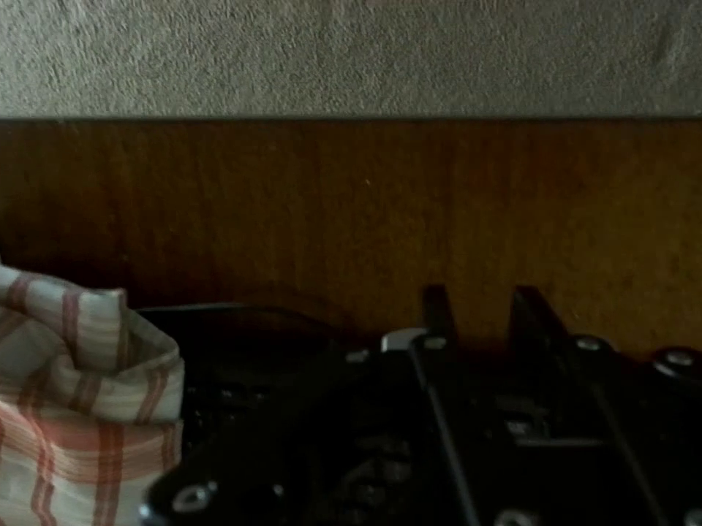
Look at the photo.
Query: Looking at this photo, what's the depth of the point at (602,158) (millimeters)?
Result: About 216 millimetres.
Query: Next, the distance between the point at (602,158) and the point at (15,444). (Unit: millimeters)
Result: About 282 millimetres.
Query: How far do you reckon the point at (625,36) is from the point at (89,147) (millimeters)?
Result: About 244 millimetres.
Query: Report the depth value at the point at (532,196). (Unit: millimeters)
Result: About 228 millimetres.
Query: Tell me the distance between the camera and the point at (625,36). (Unit: millimeters)
Result: About 199 millimetres.
Query: What's the depth of the point at (482,160) in this frame (millimeters)?
Result: About 228 millimetres.
